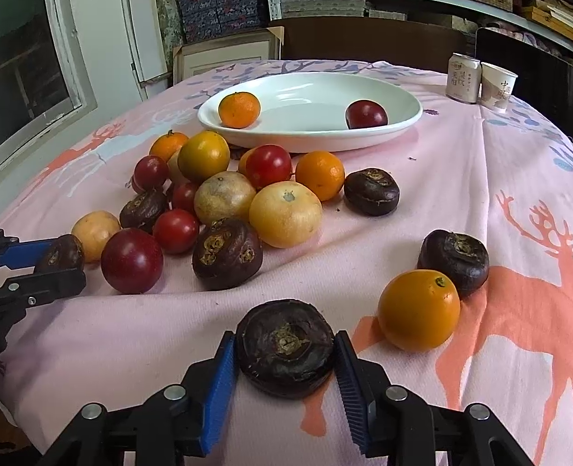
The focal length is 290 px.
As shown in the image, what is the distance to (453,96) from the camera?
426 millimetres

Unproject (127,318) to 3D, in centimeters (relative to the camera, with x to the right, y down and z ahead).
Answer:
(-8.6, 4.3, 13.2)

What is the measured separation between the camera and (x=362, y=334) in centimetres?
12.4

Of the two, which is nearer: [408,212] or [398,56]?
[408,212]

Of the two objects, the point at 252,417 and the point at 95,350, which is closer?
the point at 252,417

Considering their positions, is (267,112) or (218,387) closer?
(218,387)

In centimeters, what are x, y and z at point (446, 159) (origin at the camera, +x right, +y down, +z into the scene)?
(15.6, -7.6, 24.7)

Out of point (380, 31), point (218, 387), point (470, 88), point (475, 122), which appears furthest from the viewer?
point (380, 31)

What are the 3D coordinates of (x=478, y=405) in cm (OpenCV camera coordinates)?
(5.8, 4.9, 6.0)

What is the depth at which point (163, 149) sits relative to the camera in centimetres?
24.9

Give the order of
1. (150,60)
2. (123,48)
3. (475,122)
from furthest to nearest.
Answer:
(150,60) > (123,48) > (475,122)

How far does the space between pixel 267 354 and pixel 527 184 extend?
0.28 metres

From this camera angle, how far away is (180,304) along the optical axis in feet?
0.47

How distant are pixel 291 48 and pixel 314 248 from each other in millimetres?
1350

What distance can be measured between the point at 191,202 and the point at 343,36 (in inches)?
50.45

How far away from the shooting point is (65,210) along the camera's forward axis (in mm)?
249

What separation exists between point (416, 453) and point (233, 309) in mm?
110

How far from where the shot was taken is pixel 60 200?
0.26m

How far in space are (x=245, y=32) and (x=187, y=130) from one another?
1.18 m

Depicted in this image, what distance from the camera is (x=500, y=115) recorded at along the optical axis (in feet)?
1.22

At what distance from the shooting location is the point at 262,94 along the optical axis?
386 millimetres

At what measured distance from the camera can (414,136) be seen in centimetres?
28.9

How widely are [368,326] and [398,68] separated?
68.0 centimetres
